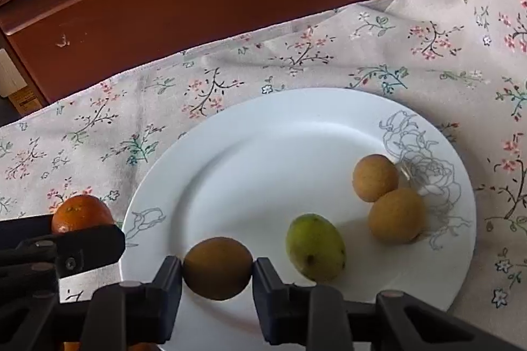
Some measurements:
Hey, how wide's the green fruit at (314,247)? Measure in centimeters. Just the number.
3
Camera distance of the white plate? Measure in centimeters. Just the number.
16
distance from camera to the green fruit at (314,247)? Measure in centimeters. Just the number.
18
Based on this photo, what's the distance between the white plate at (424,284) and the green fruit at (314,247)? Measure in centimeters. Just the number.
6
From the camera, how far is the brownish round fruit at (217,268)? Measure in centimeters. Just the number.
13
